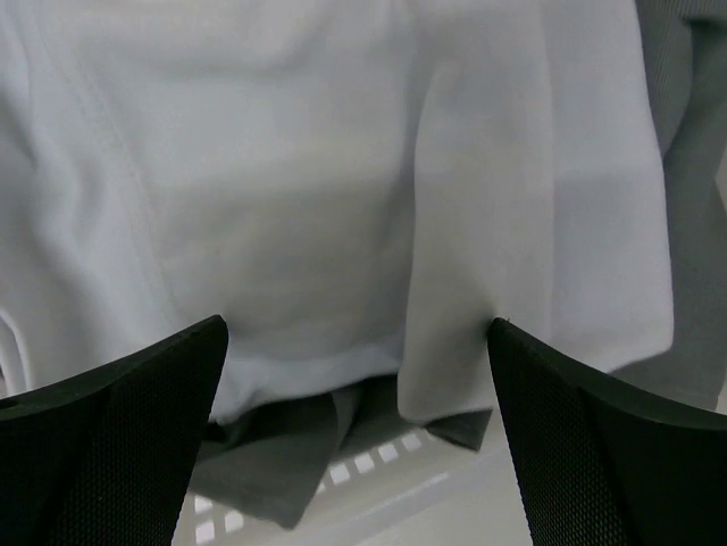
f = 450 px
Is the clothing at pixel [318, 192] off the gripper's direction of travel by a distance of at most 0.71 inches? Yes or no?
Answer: no
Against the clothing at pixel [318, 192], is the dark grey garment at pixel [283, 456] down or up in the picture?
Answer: down
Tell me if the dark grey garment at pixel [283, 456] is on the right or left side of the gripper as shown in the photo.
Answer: left
